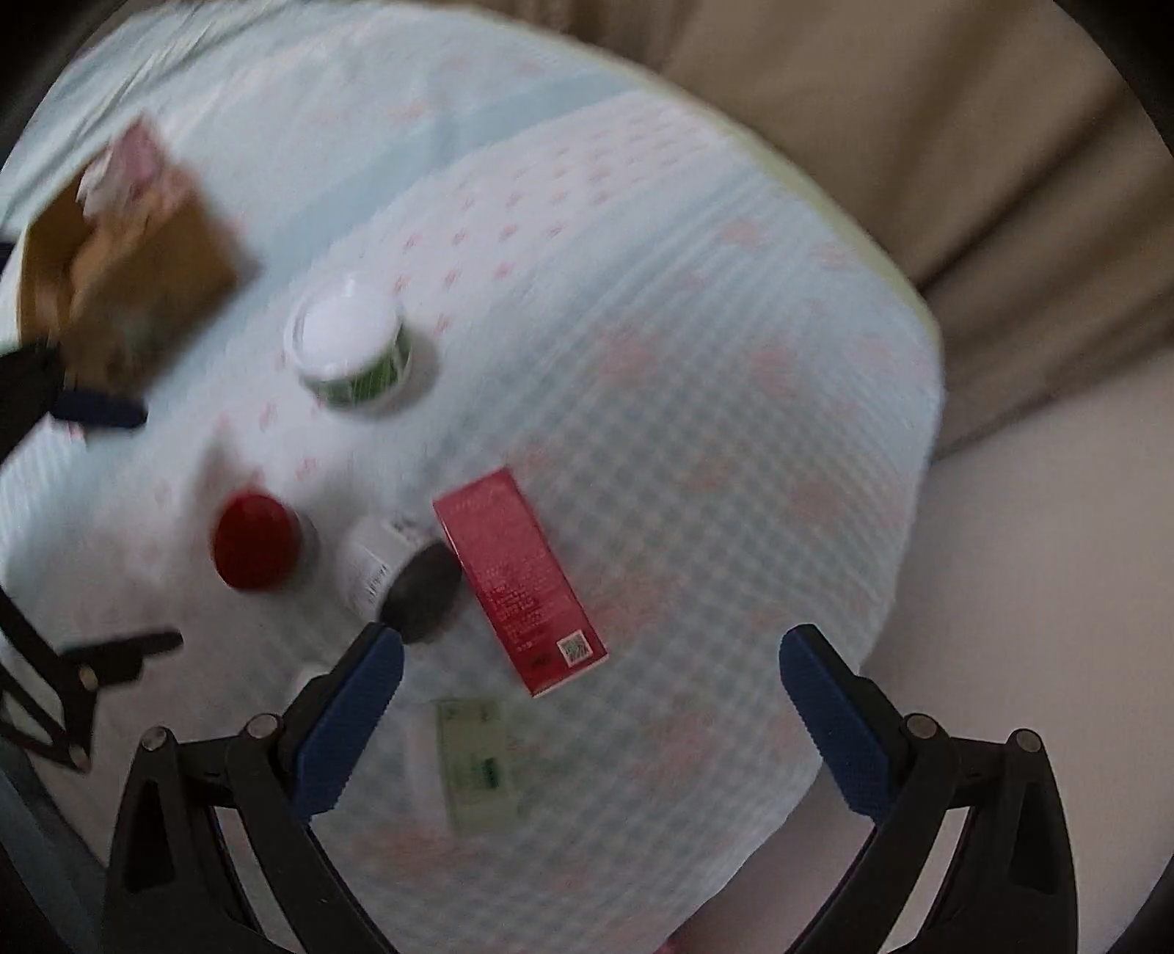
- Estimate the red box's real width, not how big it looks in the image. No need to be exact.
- 4cm
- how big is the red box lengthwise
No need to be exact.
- 10cm
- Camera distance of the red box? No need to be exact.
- 19cm
